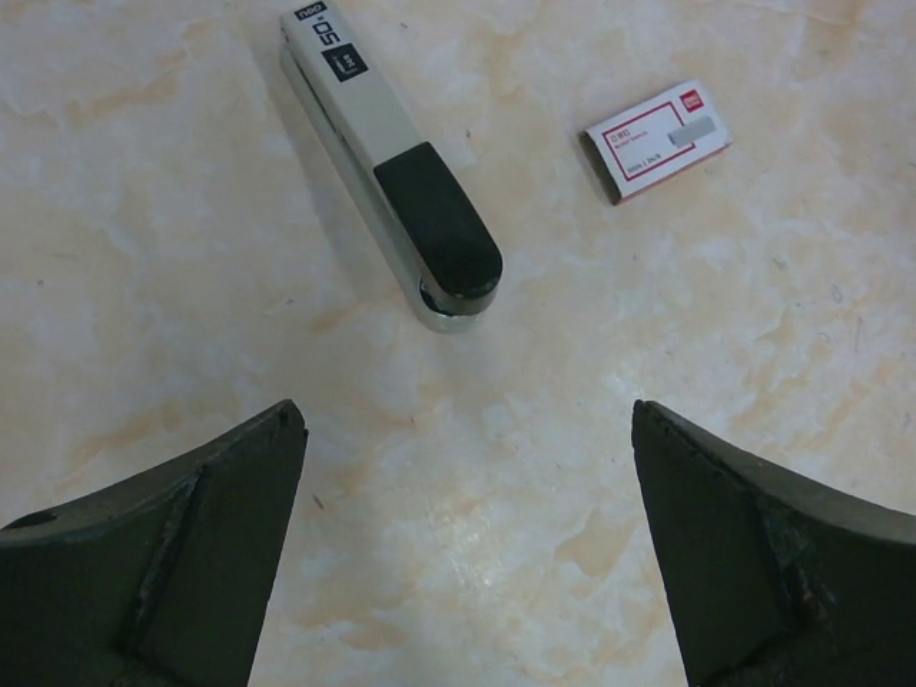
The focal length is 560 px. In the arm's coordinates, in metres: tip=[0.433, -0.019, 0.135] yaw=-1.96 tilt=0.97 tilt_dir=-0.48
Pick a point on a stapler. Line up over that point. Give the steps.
Stapler: pixel (434, 239)
Where the gripper would land: (440, 409)
Error right in the image ≈ -0.007 m
Error up in the image ≈ 0.064 m
Image right, in the arm's axes = (cos(yaw), sin(yaw)) = (cos(-1.96), sin(-1.96)) = (-0.379, -0.925)
Image up, in the arm's axes = (-sin(yaw), cos(yaw)) = (0.925, -0.379)
Move = error right × image right + error up × image up = -0.007 × (-0.379, -0.925) + 0.064 × (0.925, -0.379) = (0.062, -0.018) m
Target = tip + move = (0.433, -0.019) + (0.062, -0.018) = (0.495, -0.037) m
Distance to move = √(0.062² + (-0.018)²) = 0.065 m
Lined up to begin with (within 0.02 m)? 0.065 ≥ 0.02, so no
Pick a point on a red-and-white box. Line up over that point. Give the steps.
Red-and-white box: pixel (666, 135)
Where the gripper would land: (440, 409)
Error right in the image ≈ 0.110 m
Error up in the image ≈ 0.134 m
Image right, in the arm's axes = (cos(yaw), sin(yaw)) = (cos(-1.96), sin(-1.96)) = (-0.379, -0.925)
Image up, in the arm's axes = (-sin(yaw), cos(yaw)) = (0.925, -0.379)
Move = error right × image right + error up × image up = 0.110 × (-0.379, -0.925) + 0.134 × (0.925, -0.379) = (0.082, -0.153) m
Target = tip + move = (0.433, -0.019) + (0.082, -0.153) = (0.515, -0.172) m
Distance to move = √(0.082² + (-0.153)²) = 0.174 m
Lined up to begin with (within 0.02 m)? 0.174 ≥ 0.02, so no
